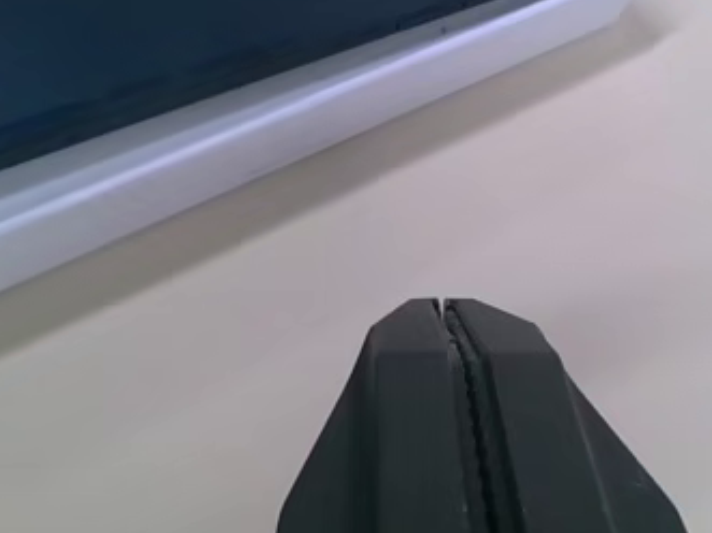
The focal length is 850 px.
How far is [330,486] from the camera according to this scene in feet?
0.22

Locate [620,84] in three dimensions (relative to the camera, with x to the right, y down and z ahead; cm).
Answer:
(6.6, -4.6, 21.2)

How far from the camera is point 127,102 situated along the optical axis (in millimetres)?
155

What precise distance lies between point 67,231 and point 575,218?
0.11 metres

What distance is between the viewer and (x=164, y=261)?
167mm

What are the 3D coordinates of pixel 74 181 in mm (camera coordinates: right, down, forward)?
(-51, -15, 154)

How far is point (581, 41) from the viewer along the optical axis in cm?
21.4

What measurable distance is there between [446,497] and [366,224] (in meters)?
0.12

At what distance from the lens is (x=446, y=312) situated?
9.0cm

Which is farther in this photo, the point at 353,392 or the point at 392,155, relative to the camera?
the point at 392,155

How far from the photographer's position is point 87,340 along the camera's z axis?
15.8 cm

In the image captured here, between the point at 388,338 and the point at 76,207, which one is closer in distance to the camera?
the point at 388,338

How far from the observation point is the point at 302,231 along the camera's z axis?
0.18m

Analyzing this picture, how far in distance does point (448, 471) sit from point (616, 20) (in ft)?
0.59

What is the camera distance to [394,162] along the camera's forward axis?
18.8 centimetres

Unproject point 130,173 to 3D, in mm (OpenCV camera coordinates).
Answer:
(-40, -17, 151)

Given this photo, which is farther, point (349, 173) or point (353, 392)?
point (349, 173)

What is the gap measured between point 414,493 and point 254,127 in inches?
4.38

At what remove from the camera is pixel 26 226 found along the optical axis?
0.14 meters
